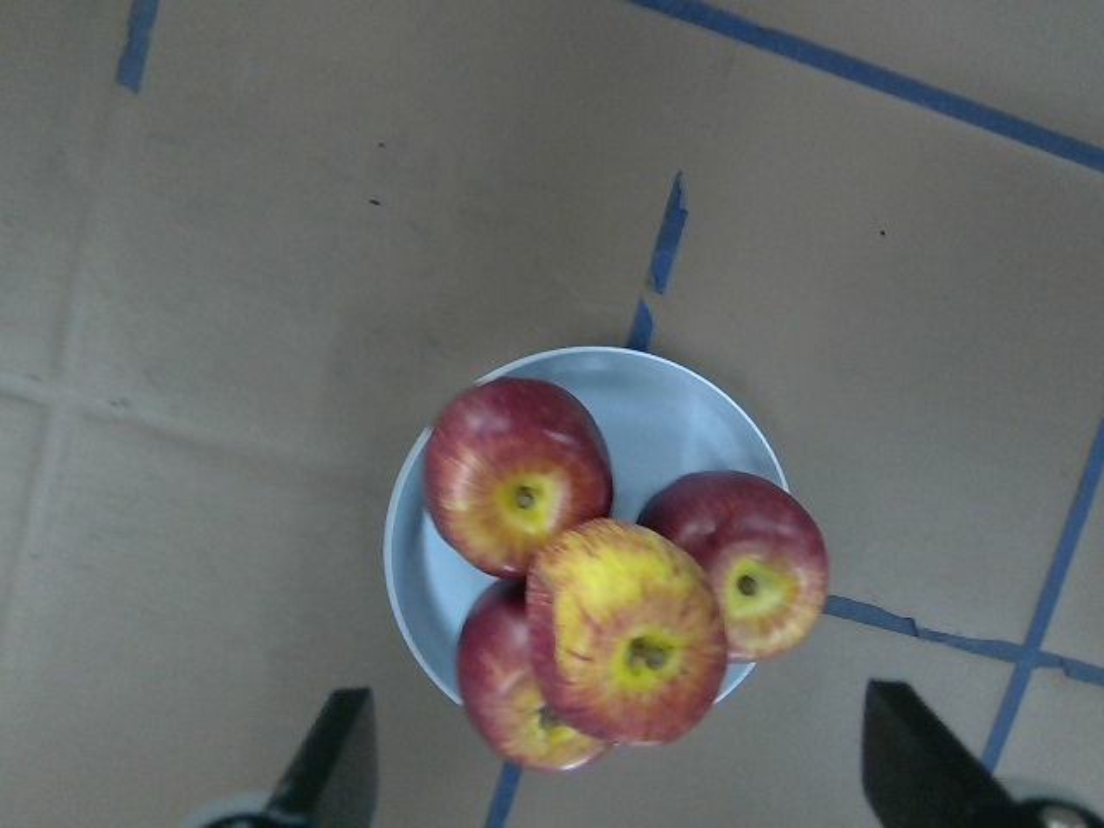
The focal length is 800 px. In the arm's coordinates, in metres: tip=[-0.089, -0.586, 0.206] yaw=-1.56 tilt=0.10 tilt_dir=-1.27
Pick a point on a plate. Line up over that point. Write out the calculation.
Plate: pixel (668, 423)
Where the gripper would land: (568, 583)
Offset right in the picture ≈ 0.056 m
Offset up in the picture ≈ 0.039 m
Picture right, in the arm's axes = (cos(yaw), sin(yaw)) = (cos(-1.56), sin(-1.56)) = (0.011, -1.000)
Picture up, in the arm's axes = (-sin(yaw), cos(yaw)) = (1.000, 0.011)
Move = offset right × picture right + offset up × picture up = 0.056 × (0.011, -1.000) + 0.039 × (1.000, 0.011) = (0.040, -0.056) m
Goal = tip + move = (-0.089, -0.586) + (0.040, -0.056) = (-0.049, -0.642) m
Distance to move = √(0.040² + (-0.056)²) = 0.069 m
Lined up before the move (within 0.02 m)? 0.069 ≥ 0.02, so no
